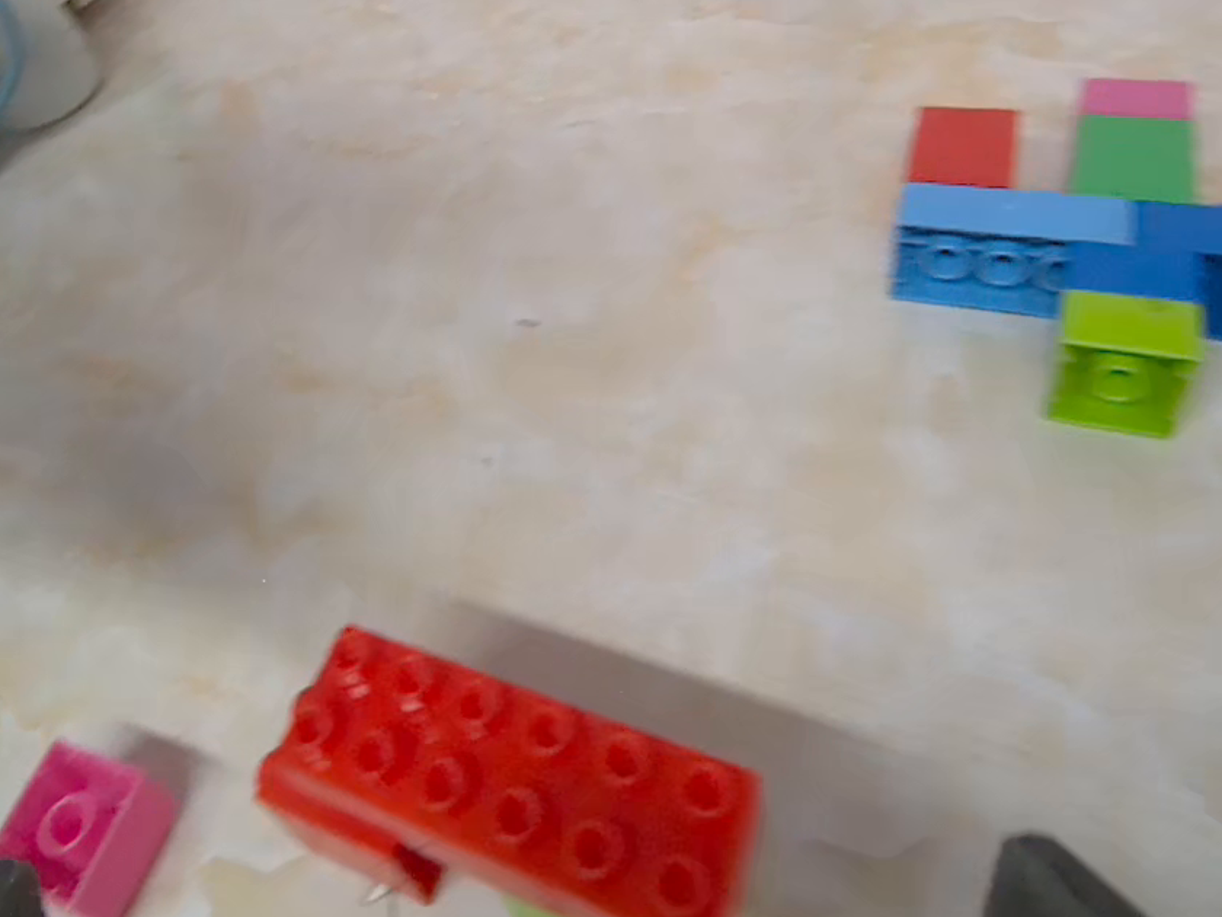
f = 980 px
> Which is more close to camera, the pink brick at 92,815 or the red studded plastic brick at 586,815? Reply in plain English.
The red studded plastic brick, by the look of it.
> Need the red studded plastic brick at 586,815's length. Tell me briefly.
Roughly 9.6 centimetres.
